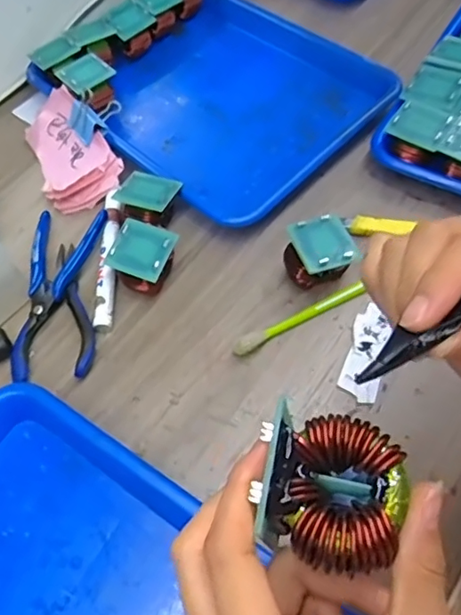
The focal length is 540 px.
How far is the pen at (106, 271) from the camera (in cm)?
45.9
